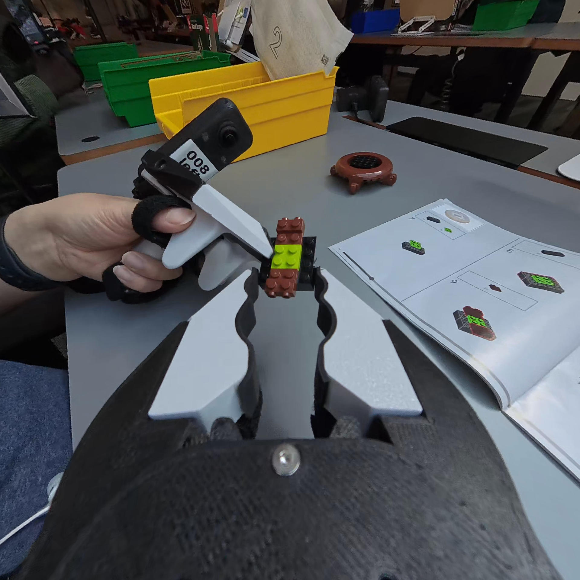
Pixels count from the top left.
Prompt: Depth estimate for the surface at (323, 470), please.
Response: 48mm

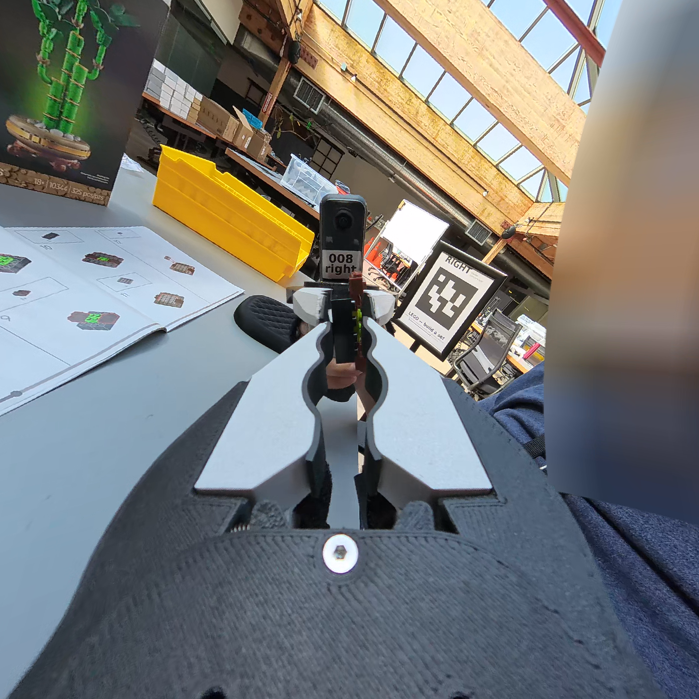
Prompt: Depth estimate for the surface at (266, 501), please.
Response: 61mm

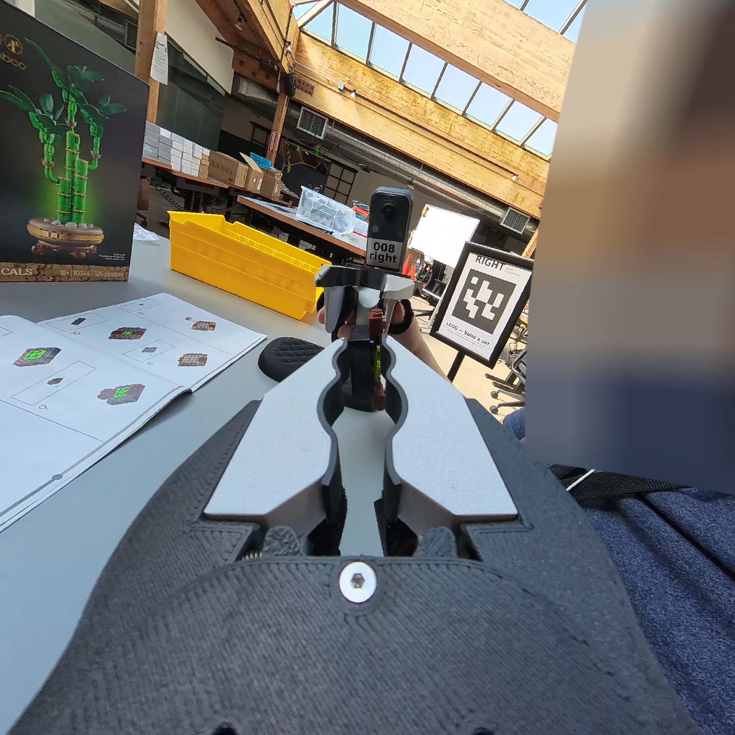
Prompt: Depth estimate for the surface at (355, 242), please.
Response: 1912mm

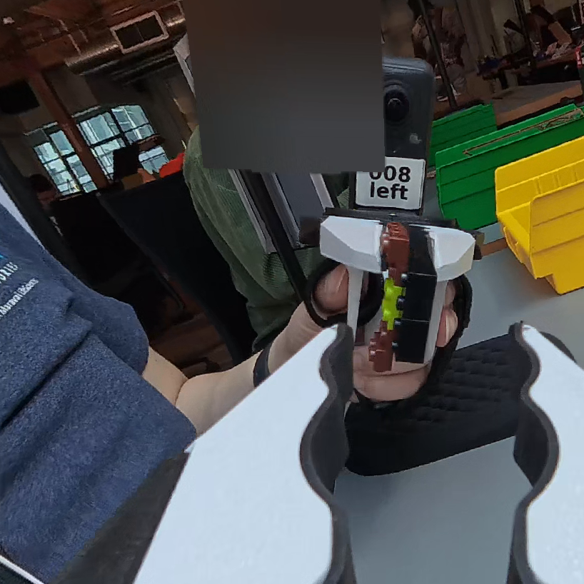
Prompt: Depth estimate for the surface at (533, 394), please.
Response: 95mm

